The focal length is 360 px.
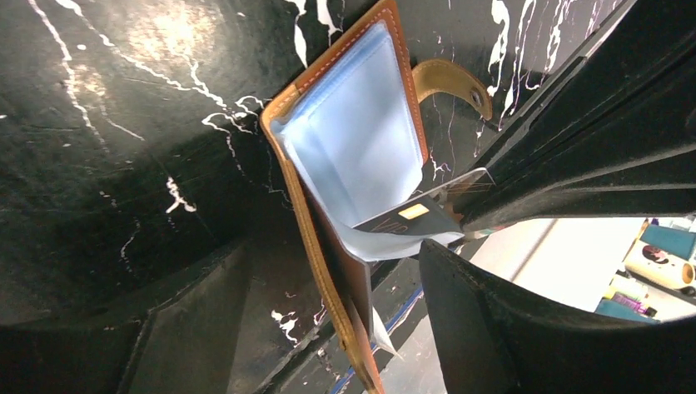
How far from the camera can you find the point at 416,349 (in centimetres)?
39.7

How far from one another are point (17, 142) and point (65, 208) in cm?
2.1

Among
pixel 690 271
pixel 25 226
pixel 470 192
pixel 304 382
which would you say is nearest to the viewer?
pixel 25 226

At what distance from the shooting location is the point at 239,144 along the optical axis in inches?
5.04

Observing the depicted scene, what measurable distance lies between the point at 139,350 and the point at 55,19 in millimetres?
75

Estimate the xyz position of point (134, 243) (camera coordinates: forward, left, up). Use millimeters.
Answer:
(114, 69, -15)

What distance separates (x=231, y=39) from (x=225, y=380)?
4.24 inches

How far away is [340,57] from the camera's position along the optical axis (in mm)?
140

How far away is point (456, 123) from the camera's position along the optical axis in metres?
0.245

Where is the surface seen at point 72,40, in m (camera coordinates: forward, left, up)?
(0.083, 0.065, 0.037)

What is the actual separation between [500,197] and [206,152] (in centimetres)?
10.1

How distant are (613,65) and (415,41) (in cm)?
9.8

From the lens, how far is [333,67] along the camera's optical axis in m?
0.138

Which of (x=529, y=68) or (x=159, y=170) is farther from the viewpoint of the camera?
(x=529, y=68)

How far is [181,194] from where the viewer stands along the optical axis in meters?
0.120

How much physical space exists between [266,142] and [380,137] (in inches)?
2.21

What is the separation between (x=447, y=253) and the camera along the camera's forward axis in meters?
0.120

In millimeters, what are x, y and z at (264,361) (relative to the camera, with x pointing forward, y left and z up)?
(195, 46, -91)

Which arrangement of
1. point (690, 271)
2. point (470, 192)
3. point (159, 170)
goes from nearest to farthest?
point (159, 170), point (470, 192), point (690, 271)

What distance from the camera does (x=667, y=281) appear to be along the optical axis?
7.637ft

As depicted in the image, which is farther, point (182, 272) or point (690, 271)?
point (690, 271)

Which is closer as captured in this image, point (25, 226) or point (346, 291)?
point (25, 226)

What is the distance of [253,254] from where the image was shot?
0.156m
